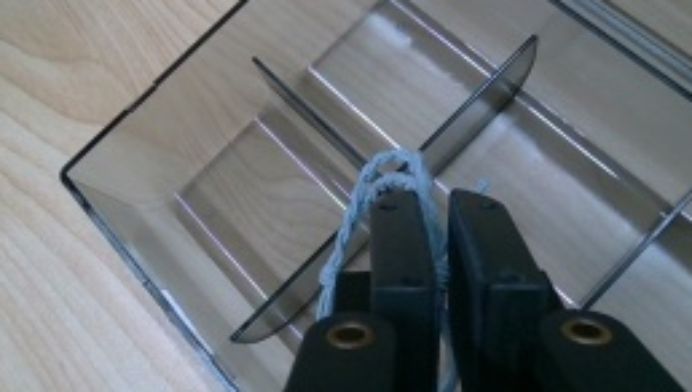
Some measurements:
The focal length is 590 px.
Is the thin divider at 489,95 less than 300 millimeters out from the lens? Yes or no? Not visible? Then just say "skip". yes
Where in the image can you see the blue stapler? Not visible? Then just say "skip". skip
Point to the box, then give the depth in millimetres. Not visible? Then just say "skip". 167,111, 173 millimeters
